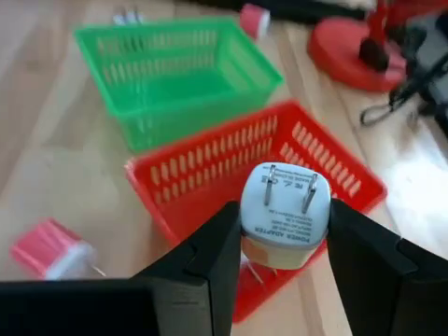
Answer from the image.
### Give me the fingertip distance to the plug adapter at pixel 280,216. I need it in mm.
10

